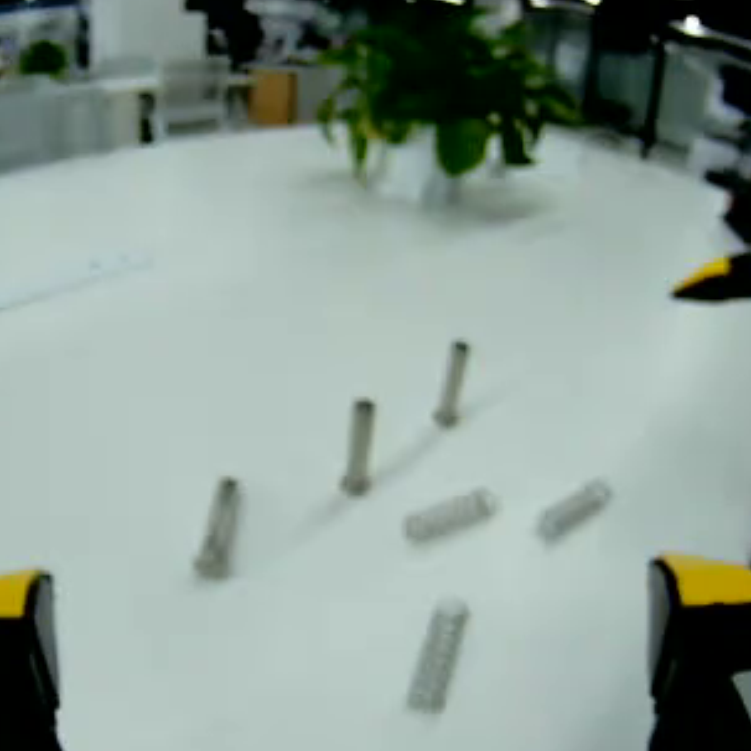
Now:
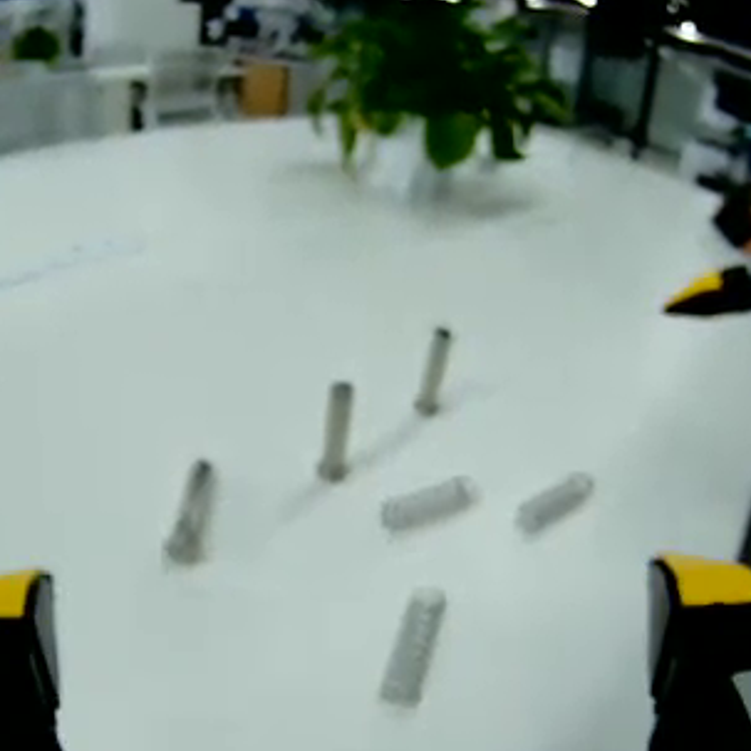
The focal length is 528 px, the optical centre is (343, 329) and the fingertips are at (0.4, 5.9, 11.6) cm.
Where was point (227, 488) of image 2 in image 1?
[252, 504]
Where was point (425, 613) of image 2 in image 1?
[448, 624]
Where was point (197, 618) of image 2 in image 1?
[220, 629]
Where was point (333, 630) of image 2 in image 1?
[358, 642]
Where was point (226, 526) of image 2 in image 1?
[252, 541]
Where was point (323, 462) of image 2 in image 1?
[346, 476]
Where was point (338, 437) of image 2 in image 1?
[360, 452]
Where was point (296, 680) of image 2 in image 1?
[322, 690]
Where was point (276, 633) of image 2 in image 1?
[302, 645]
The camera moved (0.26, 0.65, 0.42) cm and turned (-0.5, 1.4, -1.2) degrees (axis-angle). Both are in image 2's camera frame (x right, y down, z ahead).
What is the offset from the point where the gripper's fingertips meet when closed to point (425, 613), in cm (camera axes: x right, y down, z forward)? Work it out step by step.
Match in image 1: (448, 624)
Lens distortion: too large to triangulate
Depth by eye ≈ 20.8 cm
Right of the camera ≈ 3.6 cm
Down from the camera ≈ 12.6 cm
From the fingertips = (right, down, depth) - fingertips = (3.6, 12.6, 20.8) - (0.4, 5.9, 11.6) = (3.2, 6.7, 9.2) cm
Between the fingers? no
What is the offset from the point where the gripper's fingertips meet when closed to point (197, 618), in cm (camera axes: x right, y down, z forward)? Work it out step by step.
Match in image 1: (220, 629)
Lens distortion: too large to triangulate
Depth by eye ≈ 19.4 cm
Right of the camera ≈ -6.2 cm
Down from the camera ≈ 12.2 cm
From the fingertips = (right, down, depth) - fingertips = (-6.2, 12.2, 19.4) - (0.4, 5.9, 11.6) = (-6.6, 6.3, 7.8) cm
Between the fingers? no
